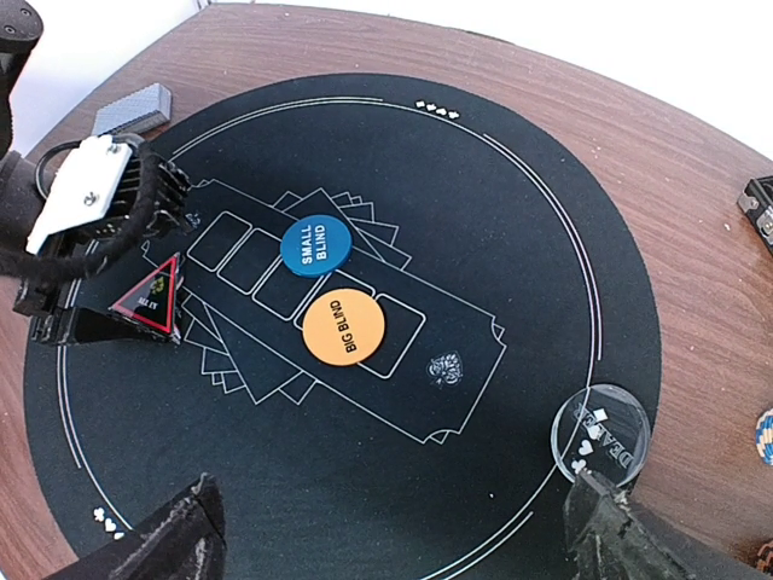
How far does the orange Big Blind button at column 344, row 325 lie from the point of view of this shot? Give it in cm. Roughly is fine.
It's roughly 24 centimetres from the lens.

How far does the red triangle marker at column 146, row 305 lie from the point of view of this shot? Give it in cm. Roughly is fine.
It's roughly 25 centimetres from the lens.

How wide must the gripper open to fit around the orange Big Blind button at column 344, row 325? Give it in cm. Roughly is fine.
roughly 5 centimetres

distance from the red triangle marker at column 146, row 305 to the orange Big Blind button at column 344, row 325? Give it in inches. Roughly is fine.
Best guess: 6 inches.

